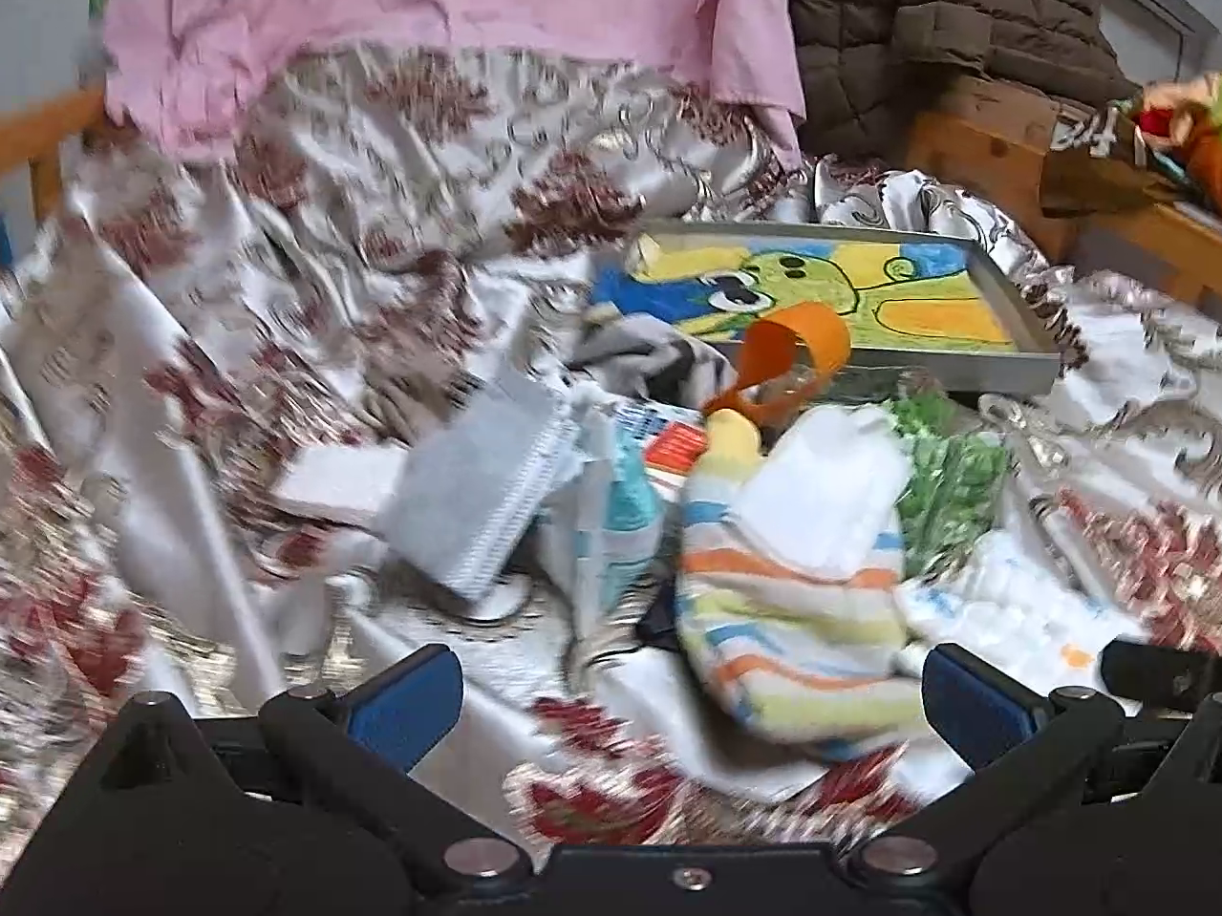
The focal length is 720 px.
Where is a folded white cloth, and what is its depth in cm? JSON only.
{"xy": [828, 489], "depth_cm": 31.5}
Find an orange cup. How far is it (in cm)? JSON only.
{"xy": [795, 359], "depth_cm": 37.8}
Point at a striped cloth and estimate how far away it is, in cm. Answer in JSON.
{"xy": [789, 633], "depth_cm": 28.8}
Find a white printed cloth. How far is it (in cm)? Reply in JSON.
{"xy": [1018, 623], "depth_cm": 29.4}
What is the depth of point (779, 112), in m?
0.91
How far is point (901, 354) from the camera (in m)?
0.49
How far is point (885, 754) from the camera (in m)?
0.24
